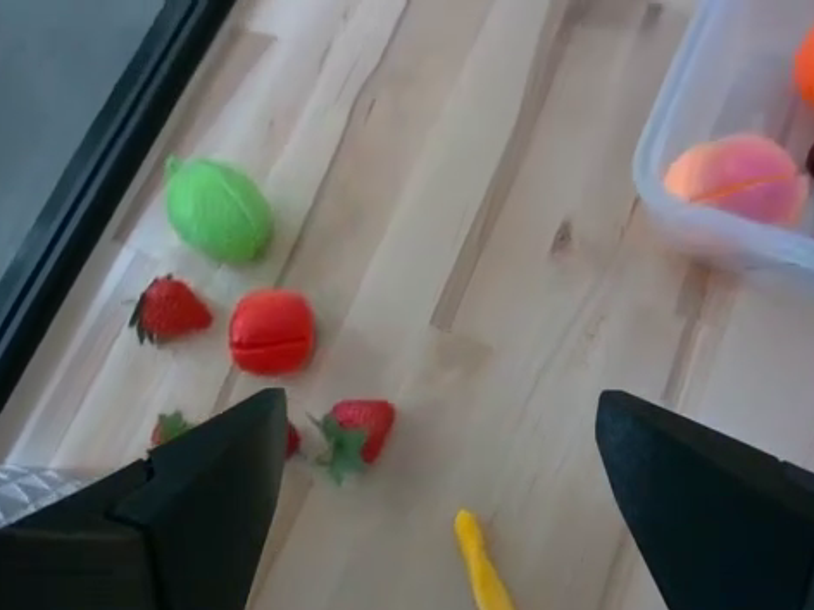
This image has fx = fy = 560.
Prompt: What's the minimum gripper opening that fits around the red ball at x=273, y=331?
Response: Looks like 0.041 m.

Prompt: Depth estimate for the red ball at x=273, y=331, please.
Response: Depth: 0.272 m.

